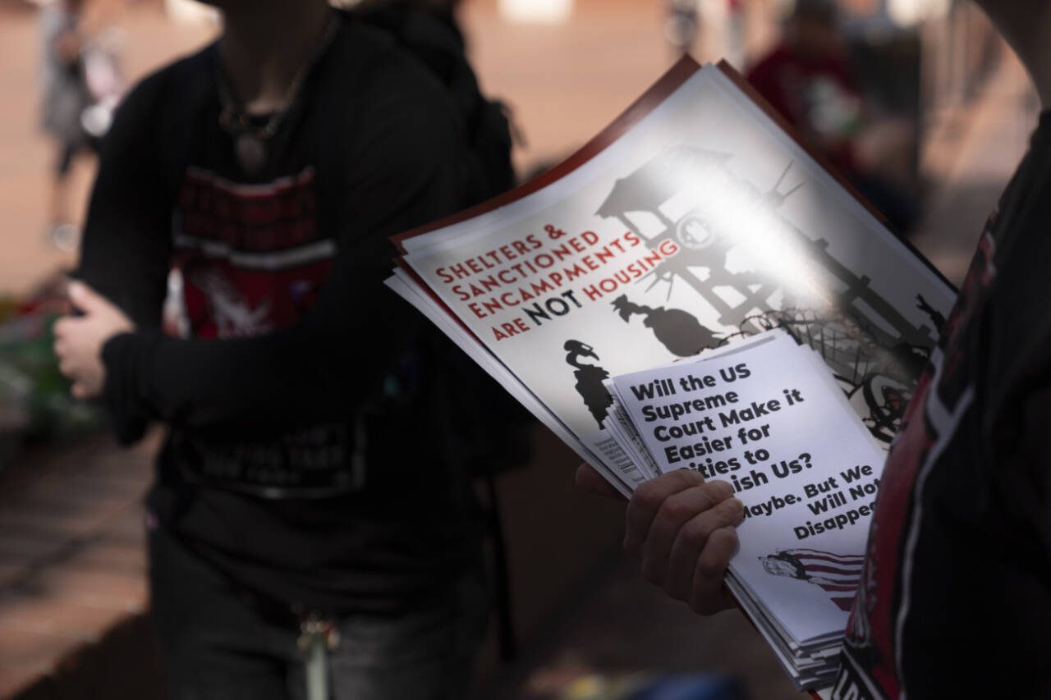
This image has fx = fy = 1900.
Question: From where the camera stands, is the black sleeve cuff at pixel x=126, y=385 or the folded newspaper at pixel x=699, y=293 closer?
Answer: folded newspaper

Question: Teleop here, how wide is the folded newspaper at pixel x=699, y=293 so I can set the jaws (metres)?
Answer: 0.27

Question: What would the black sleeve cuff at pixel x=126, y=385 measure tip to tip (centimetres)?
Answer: 10

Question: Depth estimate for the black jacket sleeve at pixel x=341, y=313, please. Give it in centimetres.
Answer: 167

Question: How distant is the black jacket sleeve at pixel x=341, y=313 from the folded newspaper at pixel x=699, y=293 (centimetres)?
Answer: 41

